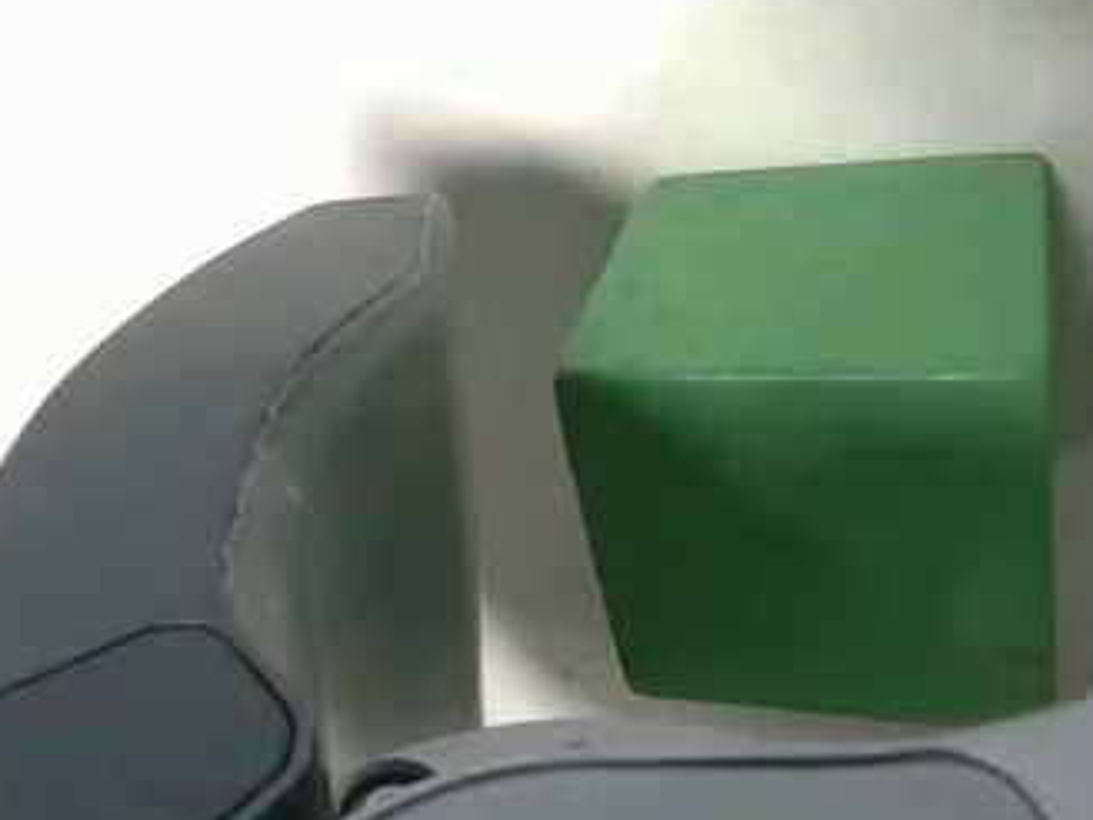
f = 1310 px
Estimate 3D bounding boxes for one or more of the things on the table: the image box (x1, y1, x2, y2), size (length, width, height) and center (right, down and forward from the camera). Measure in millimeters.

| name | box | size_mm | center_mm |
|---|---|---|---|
| green cube | [556, 157, 1053, 723] | [40, 39, 38] | [28, 1, 132] |

